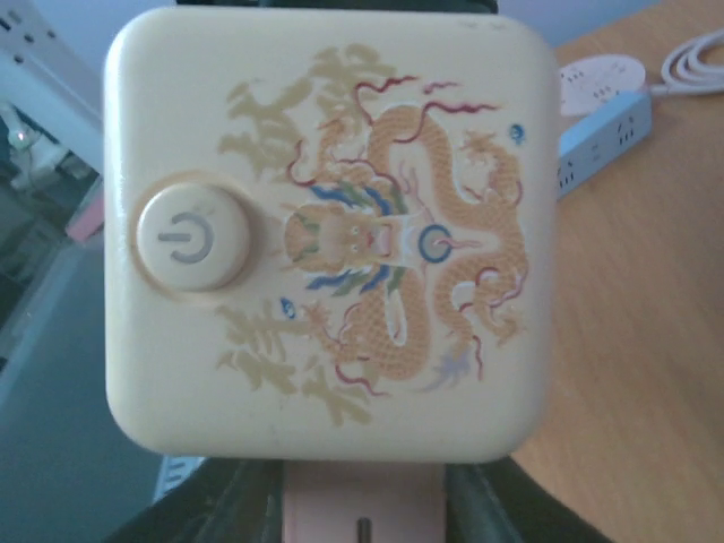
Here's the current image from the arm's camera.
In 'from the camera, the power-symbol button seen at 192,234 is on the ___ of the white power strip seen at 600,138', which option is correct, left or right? left
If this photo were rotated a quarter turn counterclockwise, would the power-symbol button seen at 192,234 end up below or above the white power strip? below
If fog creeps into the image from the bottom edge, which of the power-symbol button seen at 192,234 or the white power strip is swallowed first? the power-symbol button
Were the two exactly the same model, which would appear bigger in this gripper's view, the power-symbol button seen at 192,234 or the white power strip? the power-symbol button
